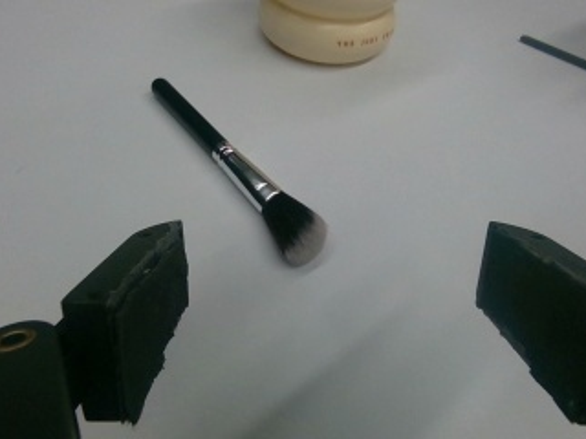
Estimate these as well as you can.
**Could you estimate how far the point at x=257, y=44 is from the camera (centimetres)? A rough figure will do. Just the number.**
30

**The point at x=431, y=79 and the point at x=273, y=286: distance (centimetres)? A rough figure will do. Just the number.**
20

**Check whether the point at x=431, y=79 lies at a greater depth than the point at x=423, y=421.**
Yes.

**From the camera, how far is the point at x=227, y=218 (centimetres)? A rough figure will do. Just the number.**
19

**Which is nearer to the camera, would you say: the point at x=273, y=286 or the point at x=442, y=108?**
point at x=273, y=286

**What distance separates the point at x=416, y=260 from the camera (centimetres)? A rough figure will do. Just the number.**
19

**Find the real distance, not the image one, between the point at x=442, y=108 and the point at x=257, y=44. In centimetres, please. A rough figure will do. Just the number.**
14

